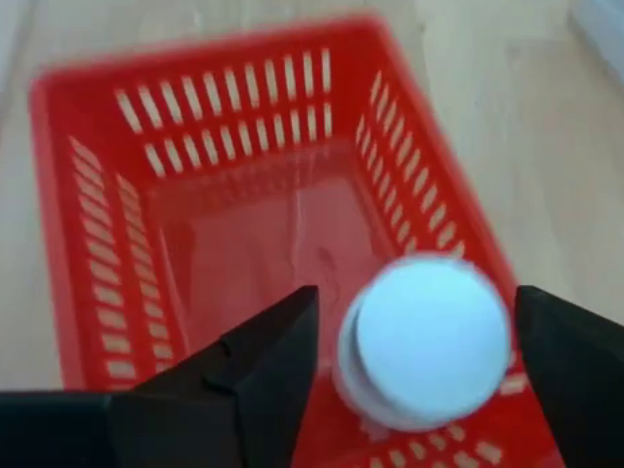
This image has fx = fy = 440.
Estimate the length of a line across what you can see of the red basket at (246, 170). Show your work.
True span ≈ 11.1 cm
Edges: (55, 304), (490, 234)
Apparent span = √((490 − 55)² + (304 − 234)²) = 441 px
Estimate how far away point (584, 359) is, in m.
0.077
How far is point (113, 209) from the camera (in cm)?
14.4
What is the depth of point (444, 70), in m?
0.225
